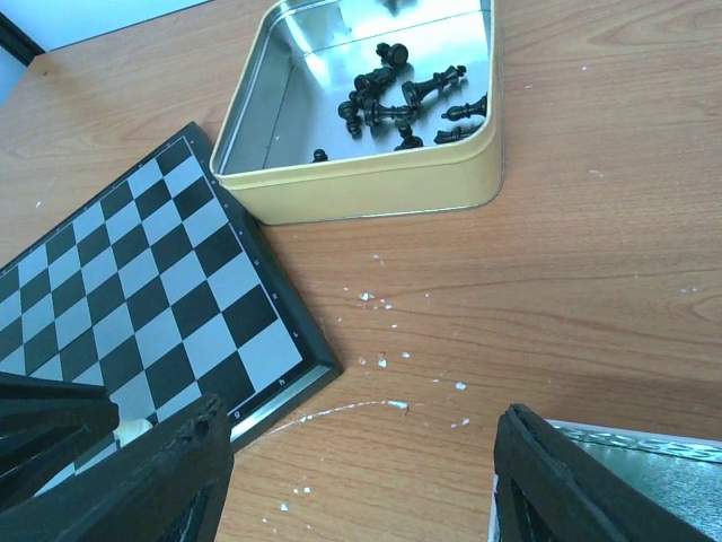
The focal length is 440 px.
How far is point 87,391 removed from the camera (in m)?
0.231

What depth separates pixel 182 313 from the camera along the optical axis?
0.969 ft

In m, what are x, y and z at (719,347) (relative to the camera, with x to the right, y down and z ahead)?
(0.159, 0.035, 0.194)

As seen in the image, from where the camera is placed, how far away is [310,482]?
0.232 metres

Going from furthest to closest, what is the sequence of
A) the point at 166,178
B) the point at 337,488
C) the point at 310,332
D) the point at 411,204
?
the point at 166,178
the point at 411,204
the point at 310,332
the point at 337,488

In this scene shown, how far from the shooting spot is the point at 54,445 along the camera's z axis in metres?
0.219

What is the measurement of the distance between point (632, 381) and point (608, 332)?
0.080 feet

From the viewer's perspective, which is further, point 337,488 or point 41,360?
point 41,360

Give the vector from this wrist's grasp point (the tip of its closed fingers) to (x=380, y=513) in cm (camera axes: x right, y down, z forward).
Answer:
(0.8, 8.6, 11.8)

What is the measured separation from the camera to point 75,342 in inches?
12.60

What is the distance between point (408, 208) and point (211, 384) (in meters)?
0.161

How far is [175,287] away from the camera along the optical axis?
12.16 inches

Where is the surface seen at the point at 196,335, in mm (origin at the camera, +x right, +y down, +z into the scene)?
(-105, 43, 282)

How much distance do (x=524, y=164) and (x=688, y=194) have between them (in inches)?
3.43

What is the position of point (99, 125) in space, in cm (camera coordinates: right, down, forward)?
(-29.3, -16.1, 49.1)

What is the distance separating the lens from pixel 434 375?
23.4 cm

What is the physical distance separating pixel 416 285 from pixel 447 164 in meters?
0.071

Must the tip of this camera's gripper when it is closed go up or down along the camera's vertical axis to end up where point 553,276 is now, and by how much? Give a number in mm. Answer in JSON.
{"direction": "up", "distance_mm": 29}

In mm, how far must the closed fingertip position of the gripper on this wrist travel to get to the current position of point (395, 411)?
145

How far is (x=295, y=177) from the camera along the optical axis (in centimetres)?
26.8

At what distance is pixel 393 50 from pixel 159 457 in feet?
1.107

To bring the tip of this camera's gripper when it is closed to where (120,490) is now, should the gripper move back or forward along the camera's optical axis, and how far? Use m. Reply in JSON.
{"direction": "back", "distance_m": 0.040}

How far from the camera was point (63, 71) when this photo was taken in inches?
23.65

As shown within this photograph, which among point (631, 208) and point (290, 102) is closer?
point (631, 208)

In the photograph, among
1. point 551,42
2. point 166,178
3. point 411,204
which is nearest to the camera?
point 411,204

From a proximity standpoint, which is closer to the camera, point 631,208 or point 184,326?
point 631,208

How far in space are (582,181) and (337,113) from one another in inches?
7.56
